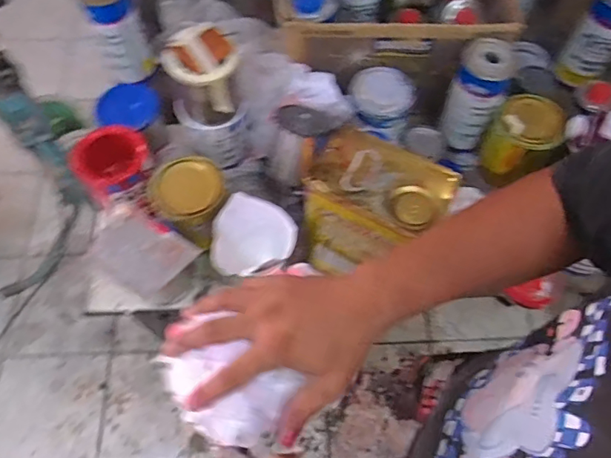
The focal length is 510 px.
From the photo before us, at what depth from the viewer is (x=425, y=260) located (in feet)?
1.403

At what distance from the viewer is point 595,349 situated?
0.328 m

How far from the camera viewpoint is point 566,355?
365 millimetres

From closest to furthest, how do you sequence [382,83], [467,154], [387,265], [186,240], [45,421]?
[387,265] → [186,240] → [382,83] → [467,154] → [45,421]

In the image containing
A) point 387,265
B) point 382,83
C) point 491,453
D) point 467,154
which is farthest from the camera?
point 467,154

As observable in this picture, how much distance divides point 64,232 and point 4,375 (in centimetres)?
43.9

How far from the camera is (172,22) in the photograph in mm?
1045

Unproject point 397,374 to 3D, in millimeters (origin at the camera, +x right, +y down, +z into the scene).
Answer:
(259, 411, 1461)

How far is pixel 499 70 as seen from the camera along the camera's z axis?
762mm

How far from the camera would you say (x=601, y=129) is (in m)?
0.821

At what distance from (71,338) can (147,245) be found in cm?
95.0

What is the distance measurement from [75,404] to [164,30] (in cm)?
103.2

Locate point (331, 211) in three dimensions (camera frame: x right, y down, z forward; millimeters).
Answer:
(32, -21, 632)

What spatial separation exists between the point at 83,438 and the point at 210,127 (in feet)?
3.417

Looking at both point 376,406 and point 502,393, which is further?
point 376,406

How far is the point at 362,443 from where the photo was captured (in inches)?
55.04

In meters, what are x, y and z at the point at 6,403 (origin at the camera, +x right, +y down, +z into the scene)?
(-0.831, 0.484, 1.443)

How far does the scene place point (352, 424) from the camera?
4.663 ft

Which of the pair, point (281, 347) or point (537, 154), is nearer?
point (281, 347)

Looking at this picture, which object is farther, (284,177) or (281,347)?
(284,177)

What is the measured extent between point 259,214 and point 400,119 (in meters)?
0.287

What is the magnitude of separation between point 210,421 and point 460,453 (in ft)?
0.651

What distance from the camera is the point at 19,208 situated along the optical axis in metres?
1.824
